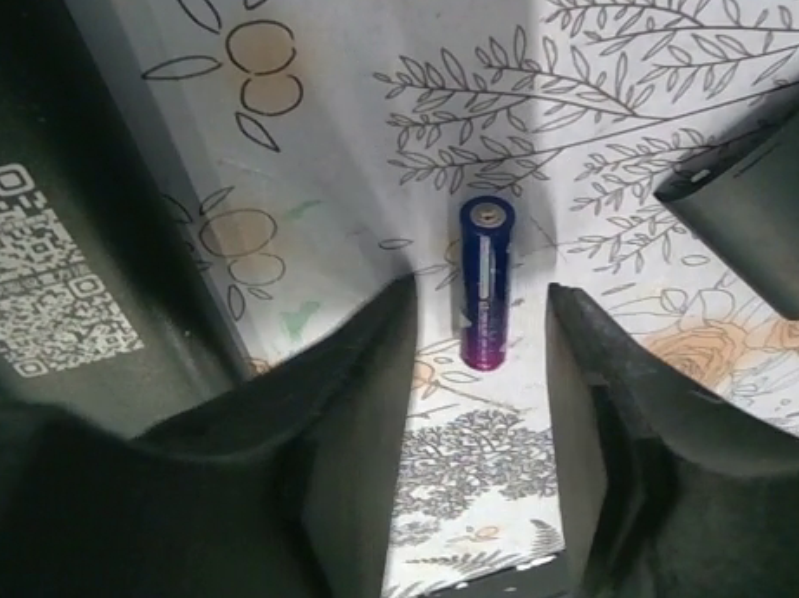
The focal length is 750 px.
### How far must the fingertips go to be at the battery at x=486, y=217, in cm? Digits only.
2.1

